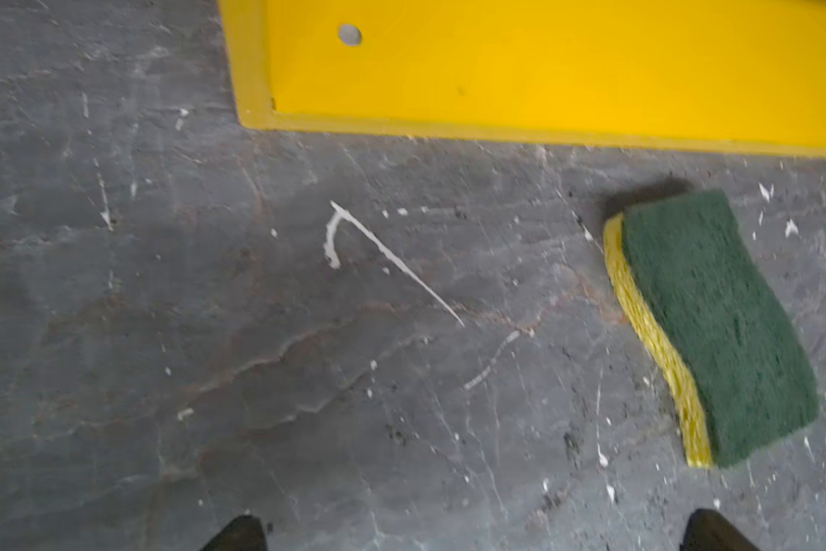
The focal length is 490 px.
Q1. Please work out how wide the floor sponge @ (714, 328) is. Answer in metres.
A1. 0.066 metres.

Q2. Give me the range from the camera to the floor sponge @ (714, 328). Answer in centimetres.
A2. 21.7 centimetres.

